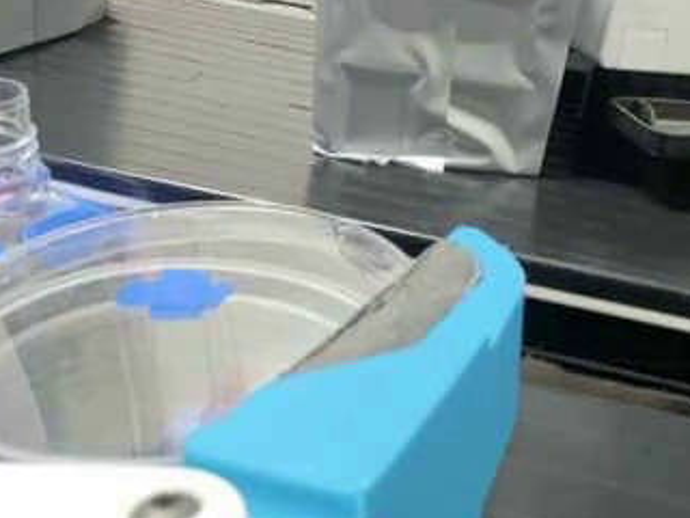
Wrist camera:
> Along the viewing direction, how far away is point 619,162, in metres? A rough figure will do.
About 0.37m.
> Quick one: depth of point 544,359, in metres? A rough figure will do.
I'd estimate 0.30m.
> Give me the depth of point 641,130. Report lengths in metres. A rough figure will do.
Its depth is about 0.32m.
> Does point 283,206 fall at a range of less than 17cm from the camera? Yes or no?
no
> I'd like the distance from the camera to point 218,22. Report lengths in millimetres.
Around 521mm.
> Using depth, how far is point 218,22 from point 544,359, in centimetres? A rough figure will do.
Just about 31cm.
